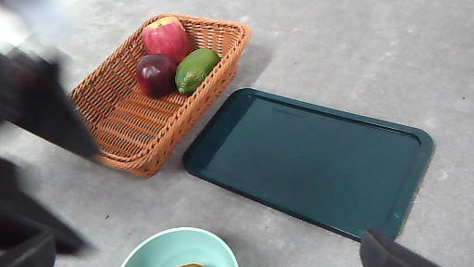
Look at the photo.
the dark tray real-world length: 27.1 cm
